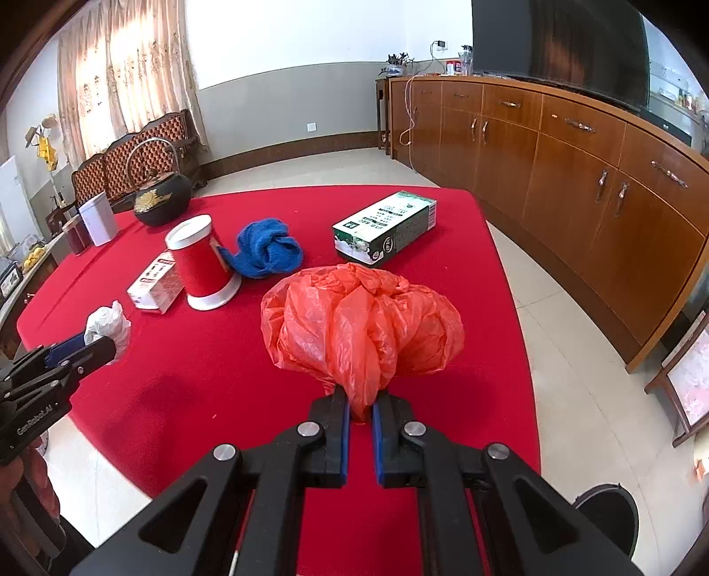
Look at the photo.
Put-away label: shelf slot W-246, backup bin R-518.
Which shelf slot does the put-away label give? W-246
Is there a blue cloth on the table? Yes, a crumpled blue cloth is lying on the table.
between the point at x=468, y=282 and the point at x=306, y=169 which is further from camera point at x=306, y=169
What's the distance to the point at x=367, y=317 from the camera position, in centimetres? 10.9
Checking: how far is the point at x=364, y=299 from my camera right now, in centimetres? 11.5
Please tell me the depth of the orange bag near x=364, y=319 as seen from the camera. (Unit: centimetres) 10.8
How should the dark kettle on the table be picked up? Lift it by the arched handle over its top and keep it level.
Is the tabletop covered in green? No, it's red.
